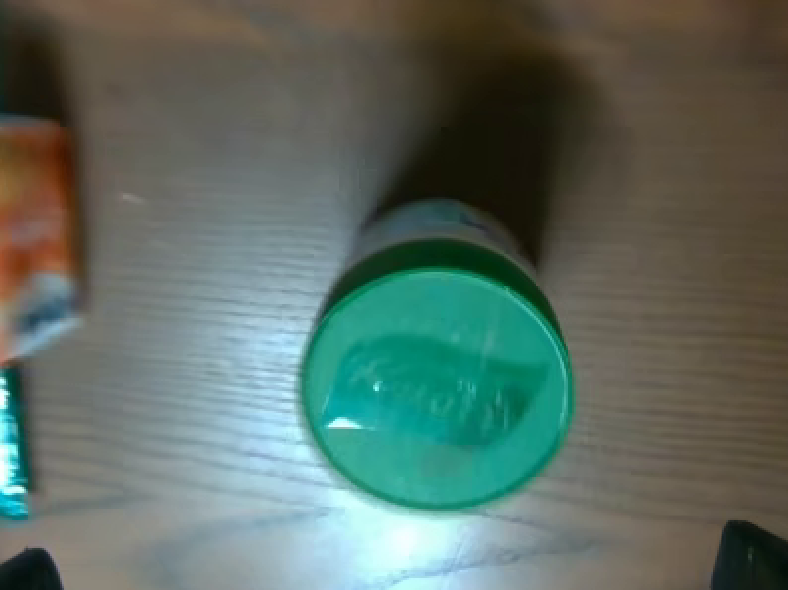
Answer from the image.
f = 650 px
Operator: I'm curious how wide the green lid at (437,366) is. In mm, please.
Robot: 63 mm
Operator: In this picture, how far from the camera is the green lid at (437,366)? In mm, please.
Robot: 150 mm
